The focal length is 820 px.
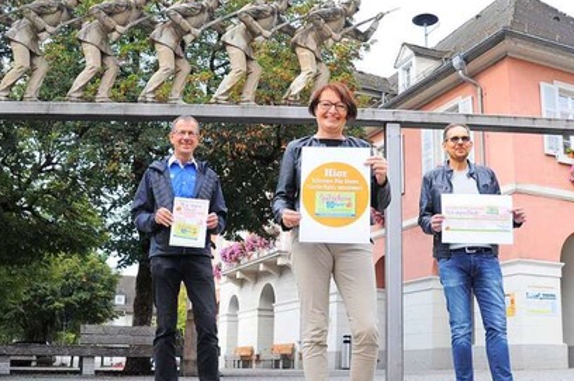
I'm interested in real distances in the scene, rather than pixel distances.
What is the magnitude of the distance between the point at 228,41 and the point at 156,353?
5.84m

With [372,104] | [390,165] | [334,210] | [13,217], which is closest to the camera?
[334,210]

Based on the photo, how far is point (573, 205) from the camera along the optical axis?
22.1 meters

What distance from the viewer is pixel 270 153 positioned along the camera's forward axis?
17354 millimetres

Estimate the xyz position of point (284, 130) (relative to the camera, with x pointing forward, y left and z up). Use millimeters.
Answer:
(17200, 43, 1267)

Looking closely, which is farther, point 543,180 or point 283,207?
point 543,180

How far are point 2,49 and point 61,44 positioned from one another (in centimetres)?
123

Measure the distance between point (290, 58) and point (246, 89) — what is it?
23.0 feet

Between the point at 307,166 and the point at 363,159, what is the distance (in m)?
0.34

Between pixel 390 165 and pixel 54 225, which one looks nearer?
pixel 390 165

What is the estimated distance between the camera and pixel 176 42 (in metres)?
11.1

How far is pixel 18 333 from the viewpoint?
4879 cm

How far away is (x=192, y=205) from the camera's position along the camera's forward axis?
6.09 m

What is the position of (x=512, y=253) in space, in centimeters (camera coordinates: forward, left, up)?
(2113, -583, -163)

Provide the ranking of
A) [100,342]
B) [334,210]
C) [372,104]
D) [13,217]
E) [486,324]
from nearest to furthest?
[334,210], [486,324], [100,342], [13,217], [372,104]

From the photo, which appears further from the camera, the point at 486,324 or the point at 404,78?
the point at 404,78

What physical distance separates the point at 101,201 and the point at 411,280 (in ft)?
33.3

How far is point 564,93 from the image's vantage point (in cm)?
2330

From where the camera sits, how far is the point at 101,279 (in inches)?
1816

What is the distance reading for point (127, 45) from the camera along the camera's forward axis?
18.1 m

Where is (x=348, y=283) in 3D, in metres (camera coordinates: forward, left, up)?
(4.68, -0.35, -0.53)

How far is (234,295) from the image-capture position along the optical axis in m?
40.9

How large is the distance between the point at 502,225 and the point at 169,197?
2.51 meters
